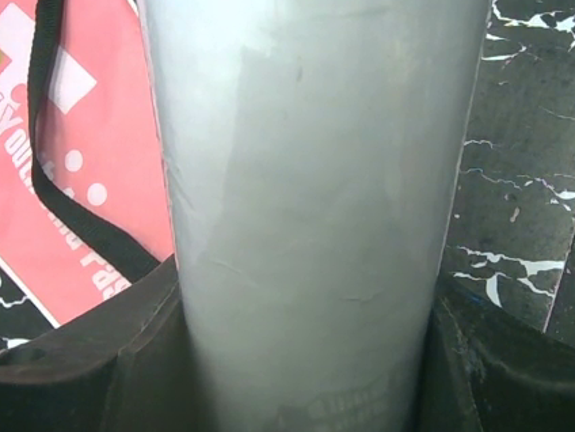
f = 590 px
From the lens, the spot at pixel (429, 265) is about 93 mm away.
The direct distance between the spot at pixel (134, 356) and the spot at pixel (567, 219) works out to 239 mm.
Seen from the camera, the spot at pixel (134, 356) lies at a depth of 77 mm.
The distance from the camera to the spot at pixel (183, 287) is 97 mm.
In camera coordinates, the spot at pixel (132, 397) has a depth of 75 mm.
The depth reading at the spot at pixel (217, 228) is 83 mm.
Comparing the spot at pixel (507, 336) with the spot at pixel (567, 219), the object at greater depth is the spot at pixel (567, 219).
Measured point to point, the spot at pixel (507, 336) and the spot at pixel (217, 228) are 44 mm apart.
